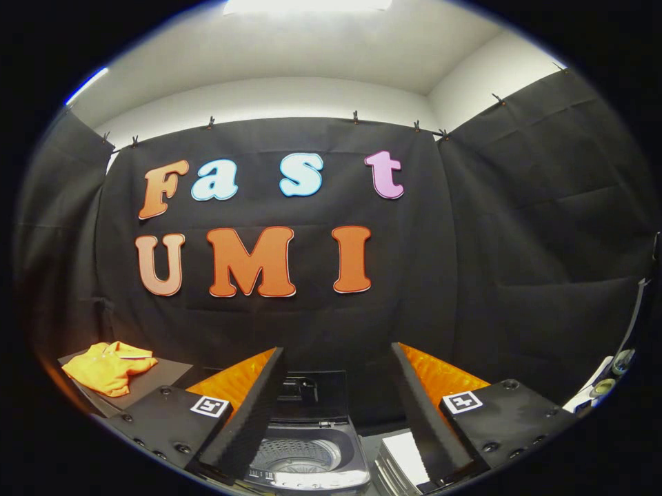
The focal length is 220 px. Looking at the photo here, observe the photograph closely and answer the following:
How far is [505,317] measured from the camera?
0.713 m

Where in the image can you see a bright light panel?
(305, 5)

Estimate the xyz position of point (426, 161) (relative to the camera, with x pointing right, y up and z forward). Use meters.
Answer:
(0.543, 0.575, 1.102)

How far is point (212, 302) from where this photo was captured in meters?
0.824

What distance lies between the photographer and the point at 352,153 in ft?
3.321

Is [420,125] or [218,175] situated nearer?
[218,175]

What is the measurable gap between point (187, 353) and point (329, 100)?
1.868 meters

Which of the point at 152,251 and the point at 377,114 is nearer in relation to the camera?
the point at 152,251

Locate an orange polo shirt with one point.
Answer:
(108, 367)

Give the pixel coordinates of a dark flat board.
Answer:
(163, 375)

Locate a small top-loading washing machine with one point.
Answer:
(308, 450)

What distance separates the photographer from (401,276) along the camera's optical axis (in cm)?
97.9

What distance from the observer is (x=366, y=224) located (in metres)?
0.974

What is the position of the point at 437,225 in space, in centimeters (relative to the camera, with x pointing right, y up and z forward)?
(54.3, 13.4, 104.0)

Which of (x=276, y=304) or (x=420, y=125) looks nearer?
(x=276, y=304)

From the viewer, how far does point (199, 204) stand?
85.9 centimetres

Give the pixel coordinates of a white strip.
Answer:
(585, 393)

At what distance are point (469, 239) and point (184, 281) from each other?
1372 millimetres

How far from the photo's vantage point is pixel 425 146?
1.125 m

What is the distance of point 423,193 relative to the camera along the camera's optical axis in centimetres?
105.9

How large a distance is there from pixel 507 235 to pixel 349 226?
0.742m

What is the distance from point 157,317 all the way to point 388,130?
66.35 inches
